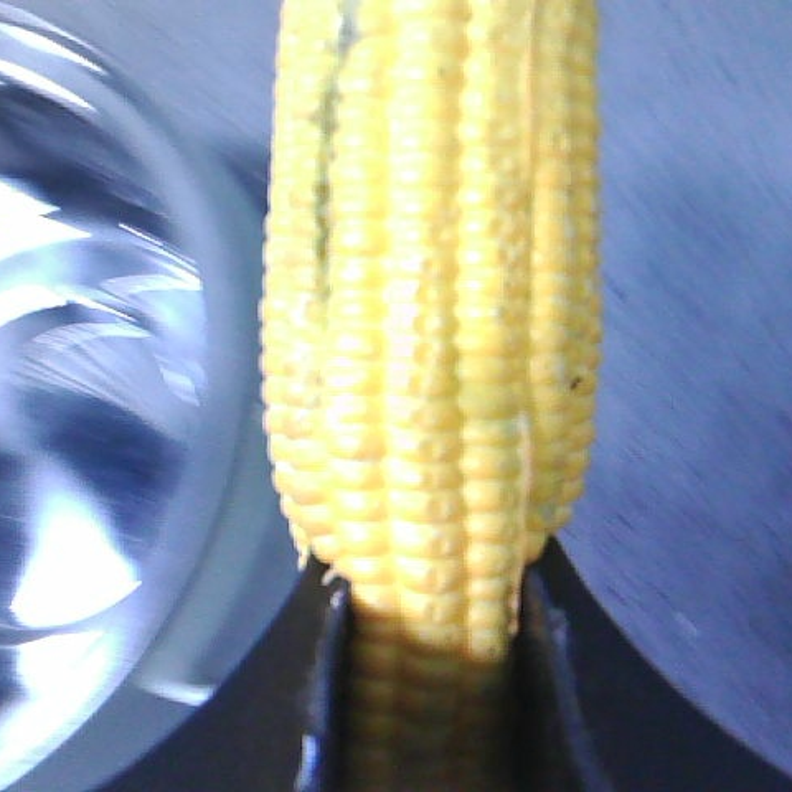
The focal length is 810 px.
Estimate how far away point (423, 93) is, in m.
0.092
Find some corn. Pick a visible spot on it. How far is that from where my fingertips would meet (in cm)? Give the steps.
Where the fingertips would meet: at (417, 598), depth ≈ 11.7 cm
Corn: at (433, 289), depth ≈ 9.0 cm
Forward = object depth − fingertip depth = 9.0 − 11.7 = -2.7 cm
Right of the fingertips ≈ 0.2 cm
Down from the fingertips ≈ -4.2 cm
Straight-line distance = √(forward² + right² + down²) = √((-2.7)² + 0.2² + (-4.2)²) = 5.0 cm
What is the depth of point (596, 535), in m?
0.296
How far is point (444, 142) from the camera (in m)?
0.091
